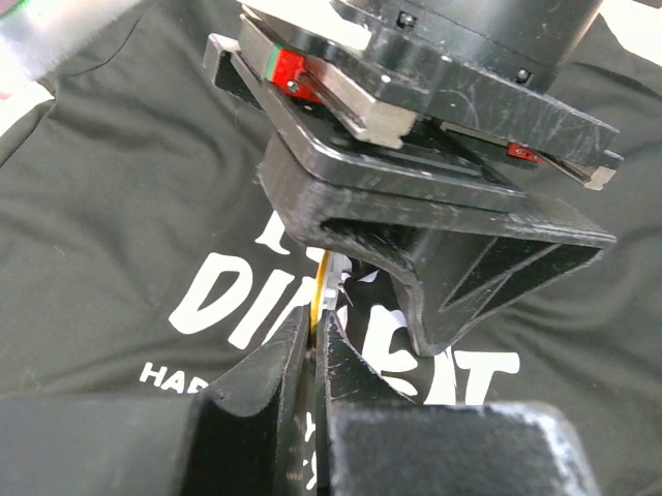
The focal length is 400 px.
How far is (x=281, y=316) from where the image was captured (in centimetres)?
20.2

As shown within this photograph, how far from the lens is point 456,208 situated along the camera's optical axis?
8.0 centimetres

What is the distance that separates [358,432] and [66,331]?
0.690ft

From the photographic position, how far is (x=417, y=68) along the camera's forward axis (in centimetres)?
6.2

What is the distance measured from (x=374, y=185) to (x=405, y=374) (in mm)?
146

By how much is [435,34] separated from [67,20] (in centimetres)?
26.7

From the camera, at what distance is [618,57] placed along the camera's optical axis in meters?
0.250

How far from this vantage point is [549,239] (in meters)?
0.098

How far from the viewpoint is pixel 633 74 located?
0.247 metres

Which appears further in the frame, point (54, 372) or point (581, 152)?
point (54, 372)

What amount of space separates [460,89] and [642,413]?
8.10 inches

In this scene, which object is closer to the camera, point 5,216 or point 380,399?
point 380,399

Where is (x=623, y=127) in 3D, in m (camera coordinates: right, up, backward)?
(0.171, 0.074, -0.239)

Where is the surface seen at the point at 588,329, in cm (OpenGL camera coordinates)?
(12.9, -4.0, -20.5)

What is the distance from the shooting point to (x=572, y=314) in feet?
0.678

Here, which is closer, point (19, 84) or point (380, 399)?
point (380, 399)

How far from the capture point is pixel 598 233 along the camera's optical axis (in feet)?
0.353

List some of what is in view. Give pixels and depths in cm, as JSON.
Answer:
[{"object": "T-shirt", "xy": [103, 186], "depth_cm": 21.8}]
